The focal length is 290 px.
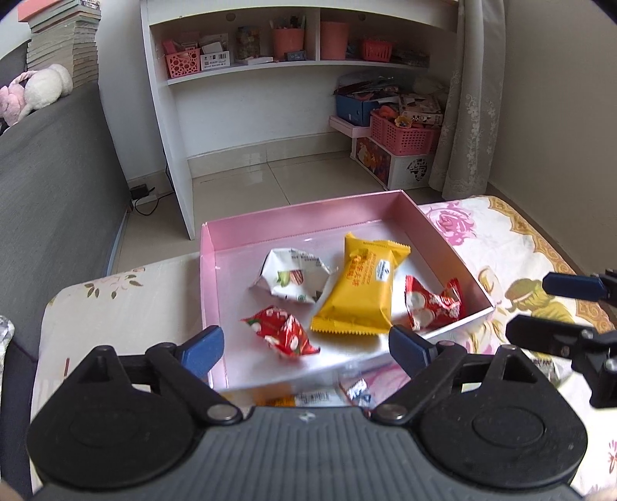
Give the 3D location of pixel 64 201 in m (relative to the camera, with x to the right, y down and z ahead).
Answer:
(-0.534, -0.135, 0.457)

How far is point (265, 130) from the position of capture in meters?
1.078

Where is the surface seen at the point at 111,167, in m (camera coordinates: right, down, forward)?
(-0.648, -0.317, 0.758)

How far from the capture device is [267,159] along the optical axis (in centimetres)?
116.2

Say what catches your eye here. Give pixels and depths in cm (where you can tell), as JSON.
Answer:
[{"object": "pink box", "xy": [216, 293]}, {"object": "floral cloth", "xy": [540, 247], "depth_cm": 34.1}]

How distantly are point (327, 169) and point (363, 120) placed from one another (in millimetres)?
258

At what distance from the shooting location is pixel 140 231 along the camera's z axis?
850 millimetres

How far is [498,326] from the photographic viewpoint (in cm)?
25.7

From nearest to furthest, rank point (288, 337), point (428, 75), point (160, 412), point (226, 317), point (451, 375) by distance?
point (160, 412), point (451, 375), point (288, 337), point (226, 317), point (428, 75)

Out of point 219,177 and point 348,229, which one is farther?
point 219,177

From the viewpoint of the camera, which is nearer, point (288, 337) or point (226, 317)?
point (288, 337)

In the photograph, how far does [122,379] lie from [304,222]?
0.979ft

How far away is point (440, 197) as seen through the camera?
99.0 centimetres

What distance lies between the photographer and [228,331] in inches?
10.34

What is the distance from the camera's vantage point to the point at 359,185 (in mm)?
1053

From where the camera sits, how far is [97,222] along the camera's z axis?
627 millimetres

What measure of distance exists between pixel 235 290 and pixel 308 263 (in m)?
0.092

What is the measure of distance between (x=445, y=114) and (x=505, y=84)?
0.280 meters
